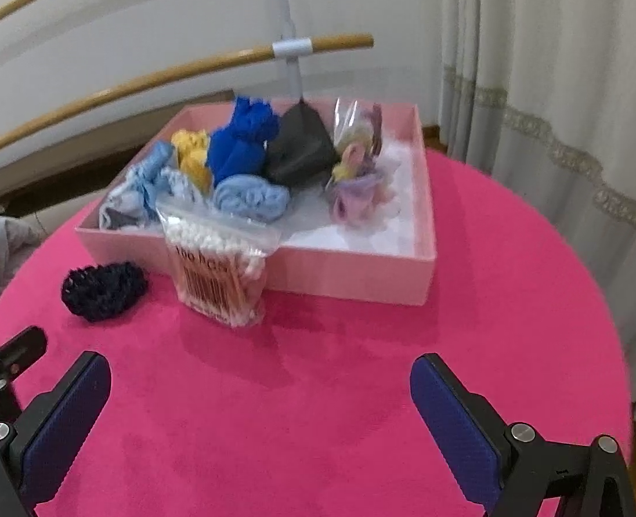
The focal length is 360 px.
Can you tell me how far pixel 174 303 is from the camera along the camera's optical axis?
0.253 metres

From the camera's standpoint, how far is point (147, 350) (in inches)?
8.84

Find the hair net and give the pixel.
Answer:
(104, 290)

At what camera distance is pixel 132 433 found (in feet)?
0.595

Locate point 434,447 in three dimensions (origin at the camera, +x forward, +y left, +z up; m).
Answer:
(0.173, -0.068, -0.103)

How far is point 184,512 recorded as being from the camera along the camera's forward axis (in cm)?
14.9

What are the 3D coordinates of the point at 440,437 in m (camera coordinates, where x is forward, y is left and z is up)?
(0.092, -0.038, -0.052)

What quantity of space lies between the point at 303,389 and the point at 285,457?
43 mm

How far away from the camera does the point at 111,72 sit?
1146 mm

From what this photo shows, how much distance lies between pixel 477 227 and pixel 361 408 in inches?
7.42

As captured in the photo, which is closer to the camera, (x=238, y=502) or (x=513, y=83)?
(x=238, y=502)

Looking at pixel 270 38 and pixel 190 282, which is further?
pixel 270 38

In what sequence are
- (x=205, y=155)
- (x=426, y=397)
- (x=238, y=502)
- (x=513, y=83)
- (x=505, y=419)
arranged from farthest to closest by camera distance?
(x=513, y=83) > (x=205, y=155) > (x=505, y=419) > (x=238, y=502) > (x=426, y=397)

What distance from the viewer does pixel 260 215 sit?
0.285 m

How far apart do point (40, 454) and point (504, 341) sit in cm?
24.8

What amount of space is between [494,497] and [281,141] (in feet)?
1.058

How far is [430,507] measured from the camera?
149 mm

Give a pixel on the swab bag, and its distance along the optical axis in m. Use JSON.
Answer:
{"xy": [219, 269], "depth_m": 0.202}

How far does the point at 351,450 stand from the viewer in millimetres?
176
